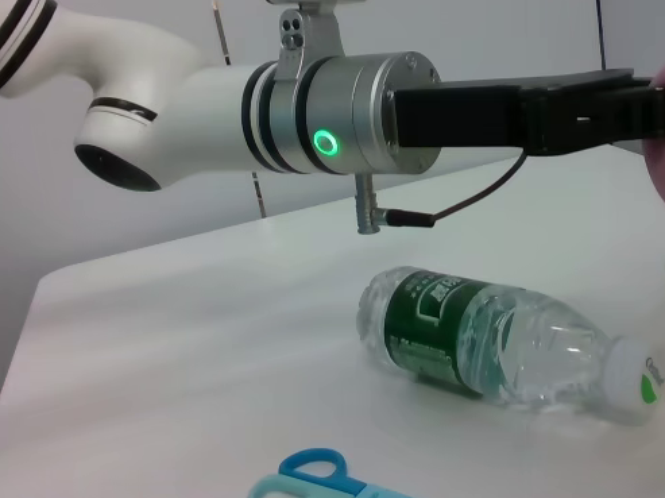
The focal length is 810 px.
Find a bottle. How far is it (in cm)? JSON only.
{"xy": [503, 343], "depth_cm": 41.2}
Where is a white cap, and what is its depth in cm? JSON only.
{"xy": [631, 378], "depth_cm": 37.8}
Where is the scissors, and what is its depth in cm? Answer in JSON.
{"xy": [335, 493], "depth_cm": 37.6}
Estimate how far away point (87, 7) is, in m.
0.754
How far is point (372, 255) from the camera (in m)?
0.685
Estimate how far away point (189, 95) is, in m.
0.428
